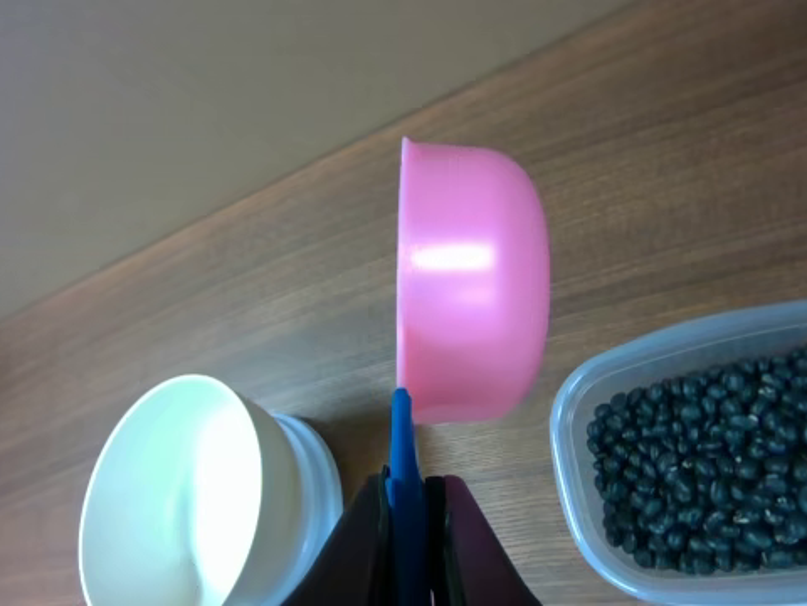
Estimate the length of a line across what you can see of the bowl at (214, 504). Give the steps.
Actual size ~ 18.1 cm
Edges: (88, 490), (340, 490)
Apparent size = 340 - 88 = 252 px
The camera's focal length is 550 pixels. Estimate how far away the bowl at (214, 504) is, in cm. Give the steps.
Distance = focal length * actual size / apparent size = 550 * 18.1 / 252 = 39.5 cm
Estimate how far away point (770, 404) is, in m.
0.255
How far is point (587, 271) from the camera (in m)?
0.373
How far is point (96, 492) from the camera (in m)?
0.388
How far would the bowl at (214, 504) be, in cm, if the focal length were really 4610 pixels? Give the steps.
Distance = focal length * actual size / apparent size = 4610 * 18.1 / 252 = 331.1 cm
